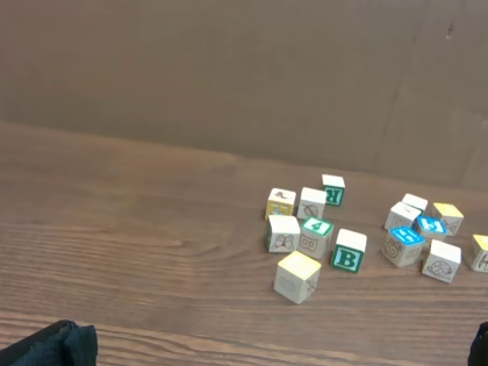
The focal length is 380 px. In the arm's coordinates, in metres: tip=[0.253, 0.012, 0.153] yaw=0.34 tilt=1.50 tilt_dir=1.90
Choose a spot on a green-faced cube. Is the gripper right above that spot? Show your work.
Green-faced cube: pixel (349, 253)
Going straight down, the gripper lands: below the image
Error right in the image ≈ 0.106 m
Error up in the image ≈ 0.245 m
Image right, in the arm's axes = (cos(yaw), sin(yaw)) = (cos(0.34), sin(0.34)) = (0.943, 0.333)
Image up, in the arm's axes = (-sin(yaw), cos(yaw)) = (-0.333, 0.943)
Move = error right * image right + error up * image up = 0.106 * (0.943, 0.333) + 0.245 * (-0.333, 0.943) = (0.018, 0.266) m
New position = tip + move = (0.253, 0.012) + (0.018, 0.266) = (0.271, 0.278) m
Length of the move = sqrt(0.018^2 + 0.266^2) = 0.267 m
Lined up (within 0.02 m)? 0.267 >= 0.02, so no
